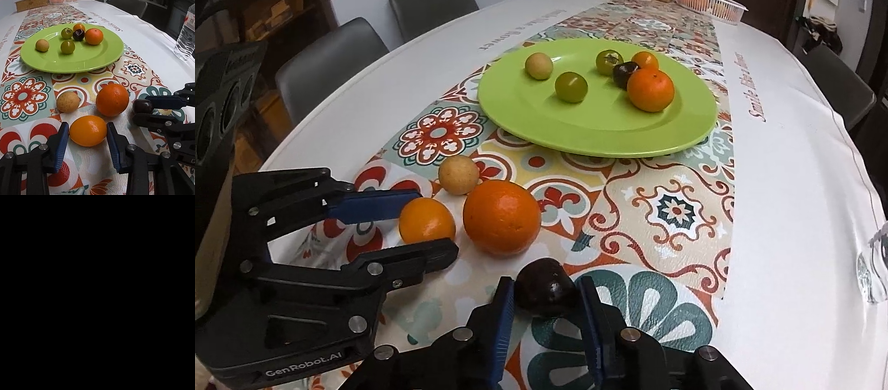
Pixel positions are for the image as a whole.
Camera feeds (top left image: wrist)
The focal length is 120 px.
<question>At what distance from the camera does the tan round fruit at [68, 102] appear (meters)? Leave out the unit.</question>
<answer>0.132</answer>
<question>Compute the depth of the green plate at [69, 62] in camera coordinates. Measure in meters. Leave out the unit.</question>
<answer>0.199</answer>
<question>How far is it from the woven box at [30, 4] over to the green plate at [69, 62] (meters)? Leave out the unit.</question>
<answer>0.845</answer>
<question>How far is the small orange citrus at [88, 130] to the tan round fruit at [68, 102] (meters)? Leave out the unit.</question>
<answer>0.042</answer>
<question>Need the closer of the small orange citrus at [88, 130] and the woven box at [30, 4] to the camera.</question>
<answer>small orange citrus</answer>
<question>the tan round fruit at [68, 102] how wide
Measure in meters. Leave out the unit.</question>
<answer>0.029</answer>
